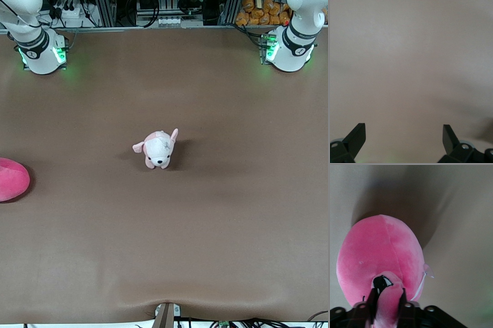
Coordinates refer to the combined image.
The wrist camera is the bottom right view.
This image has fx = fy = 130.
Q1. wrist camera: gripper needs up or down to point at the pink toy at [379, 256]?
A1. up

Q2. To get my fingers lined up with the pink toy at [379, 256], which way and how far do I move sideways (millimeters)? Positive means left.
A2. 12

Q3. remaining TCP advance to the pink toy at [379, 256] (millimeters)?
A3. 12

